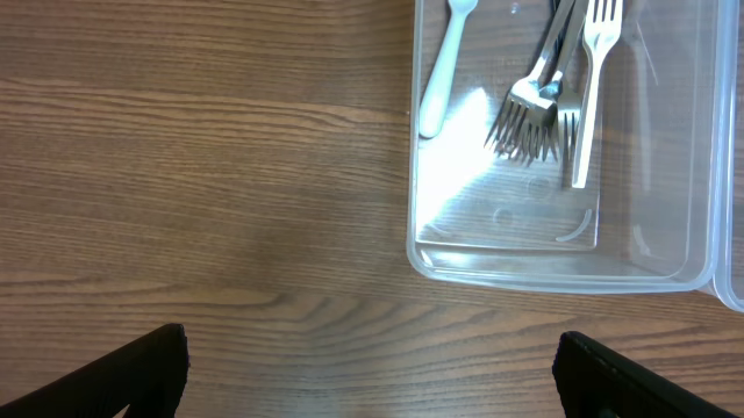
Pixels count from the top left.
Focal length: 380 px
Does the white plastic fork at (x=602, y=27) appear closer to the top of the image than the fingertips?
Yes.
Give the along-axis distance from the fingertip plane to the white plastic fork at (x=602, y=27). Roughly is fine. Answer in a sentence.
Ignoring sideways offset, the white plastic fork at (x=602, y=27) is ahead of the fingertips along the gripper's axis by 28 centimeters.
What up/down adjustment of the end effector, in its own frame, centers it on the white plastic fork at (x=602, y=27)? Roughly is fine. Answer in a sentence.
In the gripper's frame, the vertical correction needed to align with the white plastic fork at (x=602, y=27) is 7 centimeters up.
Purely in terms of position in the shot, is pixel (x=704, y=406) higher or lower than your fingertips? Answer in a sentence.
In the shot, pixel (x=704, y=406) appears lower than the fingertips.
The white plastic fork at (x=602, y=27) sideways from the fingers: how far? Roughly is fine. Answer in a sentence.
The left/right gap between the gripper fingers and the white plastic fork at (x=602, y=27) measures 19 centimeters right.
